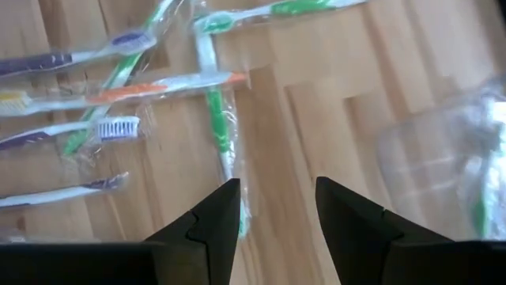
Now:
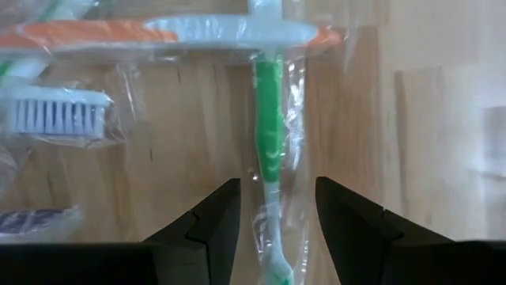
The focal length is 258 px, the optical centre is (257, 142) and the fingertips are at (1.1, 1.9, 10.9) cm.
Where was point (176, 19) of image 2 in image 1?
[166, 79]
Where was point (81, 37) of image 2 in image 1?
[125, 93]
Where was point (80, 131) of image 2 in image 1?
[126, 134]
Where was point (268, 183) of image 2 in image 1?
[222, 153]
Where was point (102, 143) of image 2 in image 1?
[135, 140]
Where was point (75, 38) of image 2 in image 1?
[122, 94]
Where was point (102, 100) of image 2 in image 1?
[136, 119]
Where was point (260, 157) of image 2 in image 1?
[215, 139]
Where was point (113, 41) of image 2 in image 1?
[139, 93]
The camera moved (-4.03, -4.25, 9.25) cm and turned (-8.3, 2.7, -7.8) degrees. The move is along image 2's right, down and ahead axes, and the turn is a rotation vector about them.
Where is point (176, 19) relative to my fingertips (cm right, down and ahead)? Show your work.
Same point in image 1: (166, 79)
Lens distortion: small
With the camera's turn undone = (166, 79) rotated by (8.3, -2.7, 7.8) degrees = (160, 22)
Parallax in x = 160 − 176 = -16 px
Pixels from centre = 160 − 257 = -97 px
Depth = (focal length × move right − pixels from centre × move ahead) ÷ parallax = (258 × (-4.03) − (-97) × 9.25) ÷ (-16) = (-1039.74 − (-897.25)) ÷ (-16) = -142.49 ÷ (-16) = 8.9 cm
Right of the camera = (x − centre x) × depth ÷ focal length = (176 − 257) × 8.9 ÷ 258 = -2.8 cm
Down from the camera = (y − centre y) × depth ÷ focal length = (19 − 142) × 8.9 ÷ 258 = -4.2 cm
From the fingertips = (right, down, depth) − fingertips = (-2.8, -4.2, 8.9) − (1.1, 1.9, 10.9) = (-3.9, -6.1, -2.0) cm
Is that point where the fingertips would close? no
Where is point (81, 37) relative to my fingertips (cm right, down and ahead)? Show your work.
Same point in image 1: (125, 93)
Lens distortion: small
With the camera's turn undone = (125, 93) rotated by (8.3, -2.7, 7.8) degrees = (114, 31)
Parallax in x = 114 − 81 = 33 px
Pixels from centre = 114 − 257 = -143 px
Depth = (focal length × move right − pixels from centre × move ahead) ÷ parallax = (258 × (-4.03) − (-143) × 9.25) ÷ 33 = (-1039.74 − (-1322.75)) ÷ 33 = 283.01 ÷ 33 = 8.6 cm
Right of the camera = (x − centre x) × depth ÷ focal length = (81 − 257) × 8.6 ÷ 258 = -5.9 cm
Down from the camera = (y − centre y) × depth ÷ focal length = (37 − 142) × 8.6 ÷ 258 = -3.5 cm
From the fingertips = (right, down, depth) − fingertips = (-5.9, -3.5, 8.6) − (1.1, 1.9, 10.9) = (-7.0, -5.4, -2.3) cm
Is that point where the fingertips would close? no
